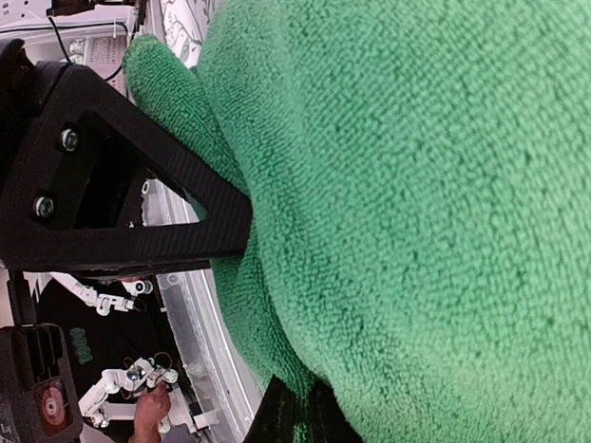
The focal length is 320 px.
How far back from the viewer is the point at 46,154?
0.072 meters

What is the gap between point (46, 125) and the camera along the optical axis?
0.071m

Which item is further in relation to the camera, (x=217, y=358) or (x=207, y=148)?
(x=217, y=358)

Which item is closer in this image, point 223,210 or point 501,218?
point 501,218

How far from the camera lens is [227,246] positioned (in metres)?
0.089

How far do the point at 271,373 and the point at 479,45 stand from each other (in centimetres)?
8.7

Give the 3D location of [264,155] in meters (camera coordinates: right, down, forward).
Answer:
(-0.007, -0.015, 0.072)

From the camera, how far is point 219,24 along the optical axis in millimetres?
79

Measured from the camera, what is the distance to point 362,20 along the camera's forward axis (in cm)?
4.0

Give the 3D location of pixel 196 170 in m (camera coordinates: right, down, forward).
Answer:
(-0.028, -0.015, 0.089)

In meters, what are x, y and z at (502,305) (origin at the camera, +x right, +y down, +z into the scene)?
(0.024, 0.010, 0.032)

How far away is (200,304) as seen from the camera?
258mm

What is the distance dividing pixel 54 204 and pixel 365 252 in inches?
3.44

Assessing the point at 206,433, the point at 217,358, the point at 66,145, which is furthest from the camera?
the point at 206,433

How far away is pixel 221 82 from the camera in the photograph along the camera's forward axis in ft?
0.270

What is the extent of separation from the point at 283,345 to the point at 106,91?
0.089 m

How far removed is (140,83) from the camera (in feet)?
0.297

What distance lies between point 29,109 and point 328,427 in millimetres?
118

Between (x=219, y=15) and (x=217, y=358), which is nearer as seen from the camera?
(x=219, y=15)

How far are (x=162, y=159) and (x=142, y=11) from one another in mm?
385

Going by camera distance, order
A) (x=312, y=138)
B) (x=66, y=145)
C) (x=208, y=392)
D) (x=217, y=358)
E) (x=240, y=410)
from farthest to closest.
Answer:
1. (x=208, y=392)
2. (x=217, y=358)
3. (x=240, y=410)
4. (x=66, y=145)
5. (x=312, y=138)

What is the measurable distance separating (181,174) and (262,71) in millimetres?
39

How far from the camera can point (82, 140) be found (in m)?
0.083
